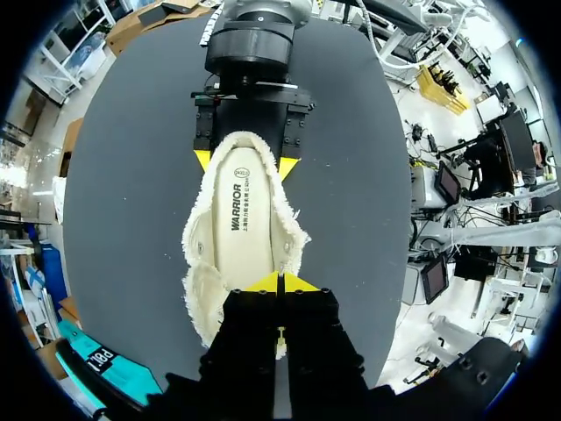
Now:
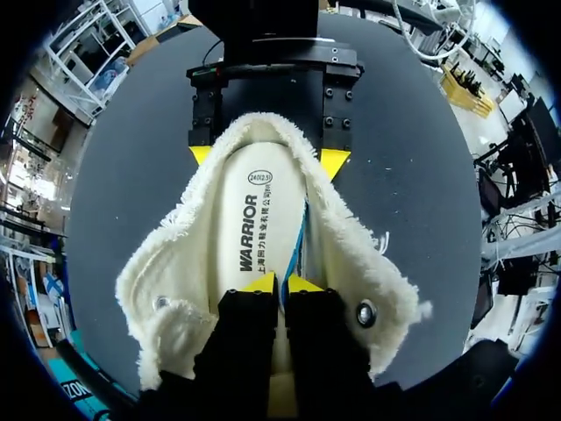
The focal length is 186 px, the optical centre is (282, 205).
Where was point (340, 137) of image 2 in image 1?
[293, 150]
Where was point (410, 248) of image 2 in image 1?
[340, 222]
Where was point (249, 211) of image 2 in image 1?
[236, 194]
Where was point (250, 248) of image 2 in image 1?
[238, 216]
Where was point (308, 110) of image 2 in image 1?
[275, 124]
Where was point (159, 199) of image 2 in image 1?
[165, 186]
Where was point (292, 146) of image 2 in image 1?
[262, 155]
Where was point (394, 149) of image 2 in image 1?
[335, 155]
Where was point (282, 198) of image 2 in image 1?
[257, 187]
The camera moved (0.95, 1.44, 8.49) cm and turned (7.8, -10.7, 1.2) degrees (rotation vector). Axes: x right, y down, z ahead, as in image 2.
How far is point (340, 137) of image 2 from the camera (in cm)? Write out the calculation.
Match in image 1: (293, 150)
Lens distortion: too large to triangulate
Estimated depth ≈ 11.2 cm
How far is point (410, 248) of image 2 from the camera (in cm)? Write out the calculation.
Match in image 1: (340, 222)
Lens distortion: too large to triangulate
Estimated depth ≈ 13.0 cm
